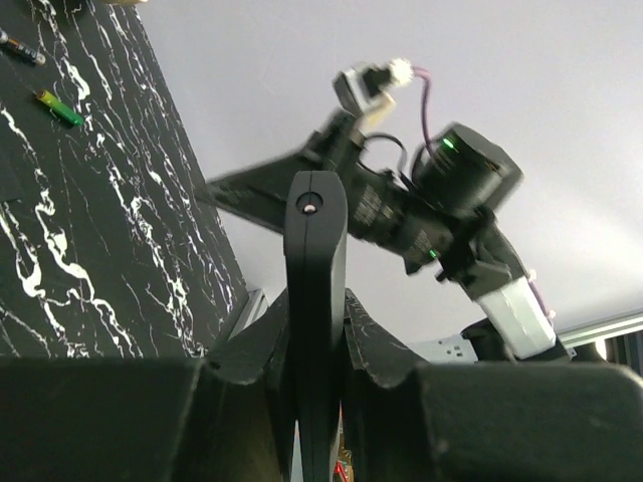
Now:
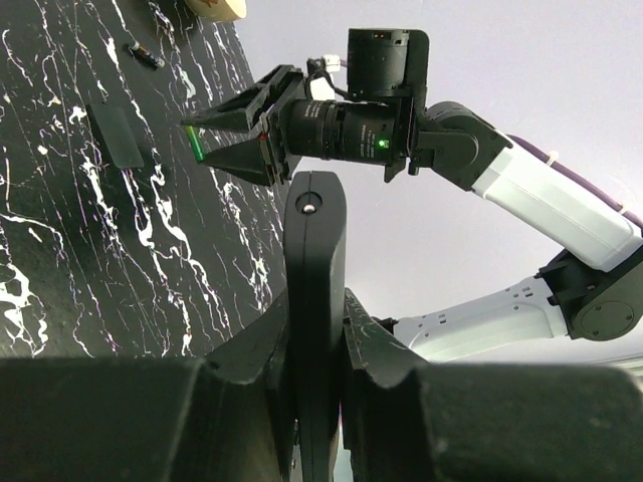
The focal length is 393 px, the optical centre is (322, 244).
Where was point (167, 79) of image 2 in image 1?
[50, 78]
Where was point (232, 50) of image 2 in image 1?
[133, 36]
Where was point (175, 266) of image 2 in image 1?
[74, 312]
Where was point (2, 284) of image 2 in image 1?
out of view
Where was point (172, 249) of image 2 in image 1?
[69, 292]
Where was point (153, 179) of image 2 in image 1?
[39, 209]
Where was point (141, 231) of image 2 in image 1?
[25, 279]
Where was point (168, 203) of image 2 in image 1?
[61, 236]
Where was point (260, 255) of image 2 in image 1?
[178, 275]
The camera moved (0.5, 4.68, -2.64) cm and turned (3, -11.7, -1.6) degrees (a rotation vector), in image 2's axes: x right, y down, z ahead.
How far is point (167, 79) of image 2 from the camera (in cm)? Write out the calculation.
In image 1: (50, 78)
Lens distortion: small
Without the rotation = (50, 78) rotated by (-3, 11.7, 1.6) degrees = (163, 112)
Disparity in y = 112 − 79 = 33 px
Pixels from centre = 112 − 244 = -132 px
Depth = (focal length × move down − pixels from centre × move ahead) ÷ disparity = (393 × 4.68 − (-132) × (-2.64)) ÷ 33 = (1839.24 − 348.48) ÷ 33 = 1490.76 ÷ 33 = 45.2 cm
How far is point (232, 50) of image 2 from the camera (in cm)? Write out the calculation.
In image 1: (133, 36)
Lens distortion: small
Without the rotation = (133, 36) rotated by (-3, 11.7, 1.6) degrees = (232, 71)
Disparity in y = 71 − 50 = 21 px
Pixels from centre = 71 − 244 = -173 px
Depth = (focal length × move down − pixels from centre × move ahead) ÷ disparity = (393 × 4.68 − (-173) × (-2.64)) ÷ 21 = (1839.24 − 456.72) ÷ 21 = 1382.52 ÷ 21 = 65.8 cm
